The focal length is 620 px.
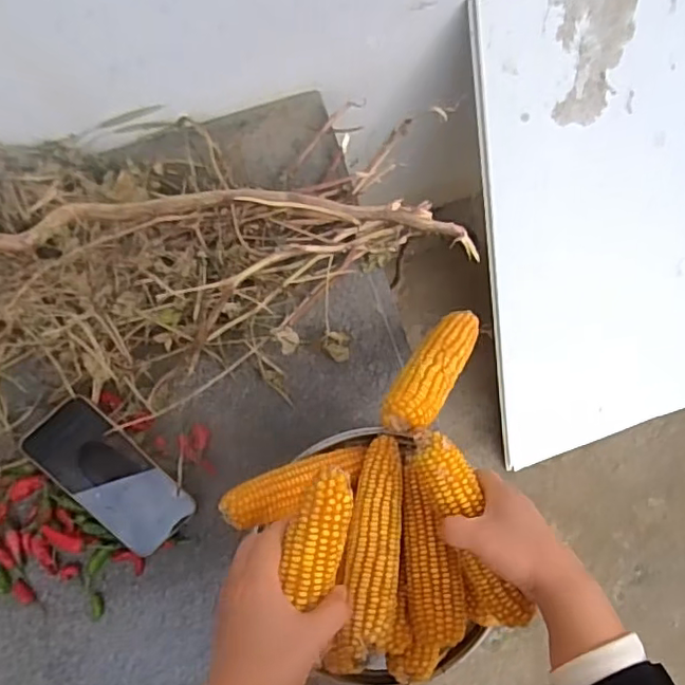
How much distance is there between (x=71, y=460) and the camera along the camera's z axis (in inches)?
24.00

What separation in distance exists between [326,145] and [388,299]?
0.169 m

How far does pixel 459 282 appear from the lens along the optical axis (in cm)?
110.3

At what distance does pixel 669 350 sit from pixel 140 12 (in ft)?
2.769

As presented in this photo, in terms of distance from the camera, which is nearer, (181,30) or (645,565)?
(181,30)

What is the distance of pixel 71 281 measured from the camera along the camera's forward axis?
0.600 metres

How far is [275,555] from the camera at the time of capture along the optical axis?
41.1cm

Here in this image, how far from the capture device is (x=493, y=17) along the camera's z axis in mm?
624

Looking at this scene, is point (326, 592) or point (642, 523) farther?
point (642, 523)

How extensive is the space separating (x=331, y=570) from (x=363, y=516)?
8.8cm

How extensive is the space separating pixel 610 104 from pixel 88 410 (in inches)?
24.88

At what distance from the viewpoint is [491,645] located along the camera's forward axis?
1041 millimetres

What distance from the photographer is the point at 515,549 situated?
1.331ft

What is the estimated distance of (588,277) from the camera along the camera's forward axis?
33.80 inches

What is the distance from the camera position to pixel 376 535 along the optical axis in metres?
0.481

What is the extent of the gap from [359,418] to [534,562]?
0.283m

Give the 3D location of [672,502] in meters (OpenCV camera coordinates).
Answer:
(0.621, 0.299, 1.063)

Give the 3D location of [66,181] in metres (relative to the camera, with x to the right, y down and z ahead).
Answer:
(-0.238, -0.135, 0.616)

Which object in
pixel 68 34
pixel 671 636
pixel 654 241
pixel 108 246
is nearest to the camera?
pixel 68 34

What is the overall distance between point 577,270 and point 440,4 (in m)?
0.389

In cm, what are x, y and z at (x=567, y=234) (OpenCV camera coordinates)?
(29.4, -13.7, 80.3)

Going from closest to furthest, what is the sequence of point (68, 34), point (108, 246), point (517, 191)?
point (68, 34)
point (108, 246)
point (517, 191)
